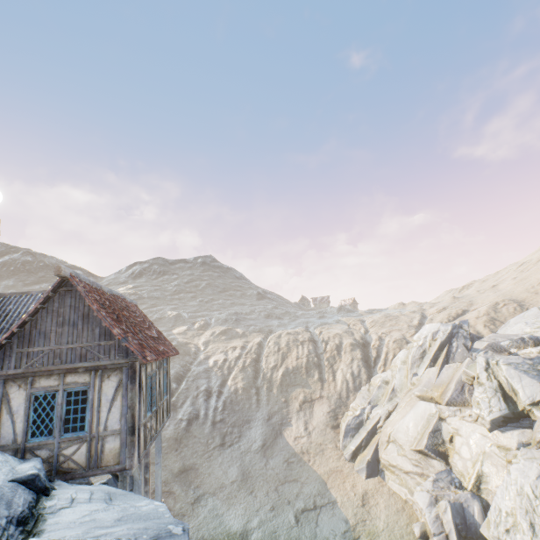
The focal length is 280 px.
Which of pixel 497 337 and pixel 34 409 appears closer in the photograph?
pixel 34 409

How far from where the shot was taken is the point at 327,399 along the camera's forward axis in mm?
33513

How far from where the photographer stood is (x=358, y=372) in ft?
120

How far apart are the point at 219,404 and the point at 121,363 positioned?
28.6 meters

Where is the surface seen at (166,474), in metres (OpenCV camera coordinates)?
(-9.13, 18.08, 24.49)

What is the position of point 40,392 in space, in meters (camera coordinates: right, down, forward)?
(-6.87, 3.70, 8.29)

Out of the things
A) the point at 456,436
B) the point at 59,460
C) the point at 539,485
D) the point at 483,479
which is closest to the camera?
the point at 59,460

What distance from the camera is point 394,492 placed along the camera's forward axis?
20.6 m

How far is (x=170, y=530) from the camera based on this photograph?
495cm

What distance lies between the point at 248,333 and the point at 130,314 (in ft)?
152

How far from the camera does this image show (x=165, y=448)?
2759 centimetres

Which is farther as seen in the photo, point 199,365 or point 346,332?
point 346,332

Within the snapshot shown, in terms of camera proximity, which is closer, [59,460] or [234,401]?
[59,460]

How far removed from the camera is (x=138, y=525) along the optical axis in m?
5.09

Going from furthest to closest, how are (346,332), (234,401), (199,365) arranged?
(346,332) → (199,365) → (234,401)

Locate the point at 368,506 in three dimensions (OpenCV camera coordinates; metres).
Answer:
(6.92, 16.70, 19.86)

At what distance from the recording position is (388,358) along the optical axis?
1466 inches

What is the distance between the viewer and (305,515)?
65.2 ft

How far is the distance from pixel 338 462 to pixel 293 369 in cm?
1590

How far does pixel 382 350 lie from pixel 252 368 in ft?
62.5

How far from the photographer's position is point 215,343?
52702 mm

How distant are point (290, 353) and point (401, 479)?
79.5ft

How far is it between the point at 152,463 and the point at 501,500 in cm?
2589
